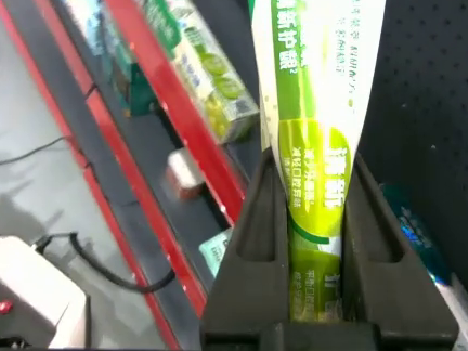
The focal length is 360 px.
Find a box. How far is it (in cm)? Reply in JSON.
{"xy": [225, 104], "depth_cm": 36.5}
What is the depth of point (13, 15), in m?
1.198
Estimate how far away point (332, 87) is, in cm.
7.4
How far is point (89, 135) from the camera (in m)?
1.133
